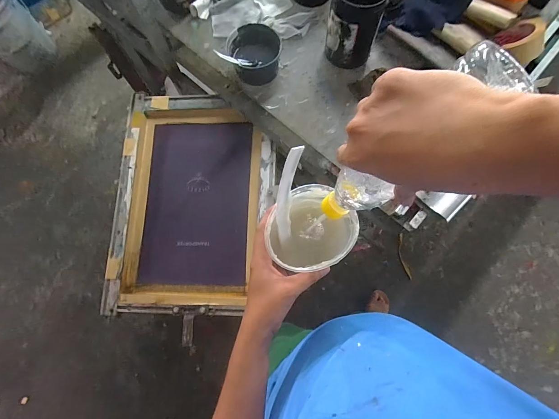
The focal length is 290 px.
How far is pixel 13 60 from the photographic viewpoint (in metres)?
1.427

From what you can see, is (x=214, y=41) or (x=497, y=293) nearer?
(x=214, y=41)

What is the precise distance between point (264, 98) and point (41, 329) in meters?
1.459

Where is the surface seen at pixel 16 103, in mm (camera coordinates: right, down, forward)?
(-1267, -509, 1478)

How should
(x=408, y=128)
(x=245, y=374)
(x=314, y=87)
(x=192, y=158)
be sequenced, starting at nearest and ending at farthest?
1. (x=408, y=128)
2. (x=245, y=374)
3. (x=314, y=87)
4. (x=192, y=158)

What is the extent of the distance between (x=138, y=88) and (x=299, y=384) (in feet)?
4.685

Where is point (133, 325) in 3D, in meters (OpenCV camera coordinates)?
(-0.648, 0.514, 1.329)

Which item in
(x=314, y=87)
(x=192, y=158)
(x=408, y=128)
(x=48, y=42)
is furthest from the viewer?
(x=48, y=42)

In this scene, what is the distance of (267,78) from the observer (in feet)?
2.152

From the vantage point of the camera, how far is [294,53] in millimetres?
673

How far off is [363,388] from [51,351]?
5.186 ft

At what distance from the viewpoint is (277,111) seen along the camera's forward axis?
64.8cm

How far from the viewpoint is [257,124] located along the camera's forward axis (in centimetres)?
71.8

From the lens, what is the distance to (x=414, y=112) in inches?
7.37

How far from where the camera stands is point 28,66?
1.463 m

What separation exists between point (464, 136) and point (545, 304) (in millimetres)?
1582

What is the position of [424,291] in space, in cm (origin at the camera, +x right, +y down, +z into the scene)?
(64.7, 36.5, 128.4)

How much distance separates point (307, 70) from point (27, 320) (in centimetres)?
157.7

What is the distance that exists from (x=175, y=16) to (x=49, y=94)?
4.045 feet

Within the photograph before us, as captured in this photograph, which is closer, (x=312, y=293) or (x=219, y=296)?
(x=219, y=296)

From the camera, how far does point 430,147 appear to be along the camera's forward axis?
0.181m

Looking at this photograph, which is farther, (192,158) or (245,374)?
(192,158)

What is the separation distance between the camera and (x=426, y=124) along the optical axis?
7.11 inches
